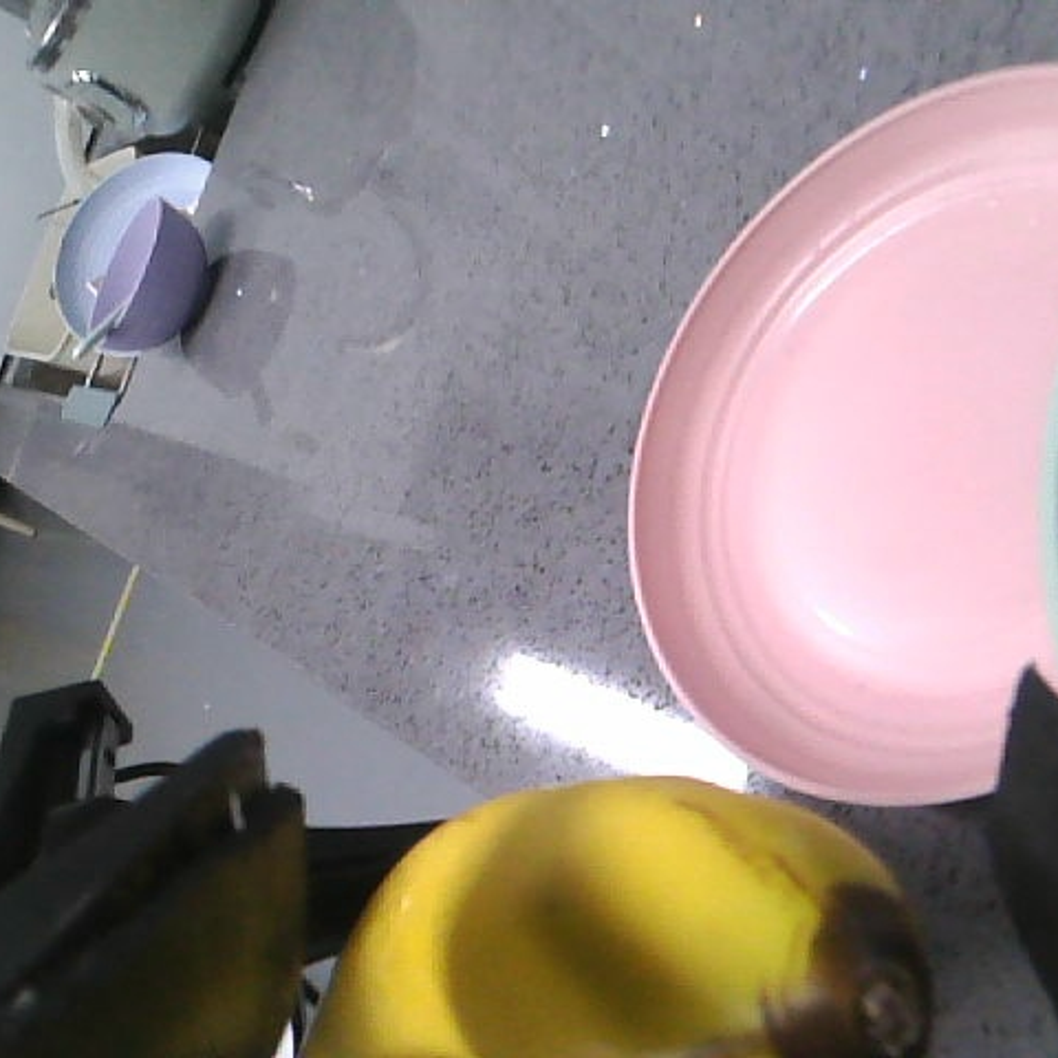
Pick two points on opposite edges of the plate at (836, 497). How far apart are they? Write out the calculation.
Physical span ≈ 19.2 cm
Opposite edges: (792, 784), (951, 86)
Span in pixels = √((951 − 792)² + (784 − 86)²) = 716 px
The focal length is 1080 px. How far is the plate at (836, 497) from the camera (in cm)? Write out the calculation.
Distance = focal length × physical span ÷ span in pixels = 1080 × 19.2 ÷ 716 = 29.0 cm
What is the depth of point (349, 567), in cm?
54.3
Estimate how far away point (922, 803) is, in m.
0.242
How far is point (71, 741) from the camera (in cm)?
23.2
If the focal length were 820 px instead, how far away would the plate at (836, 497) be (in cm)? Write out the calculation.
Distance = focal length × physical span ÷ span in pixels = 820 × 19.2 ÷ 716 = 22.0 cm
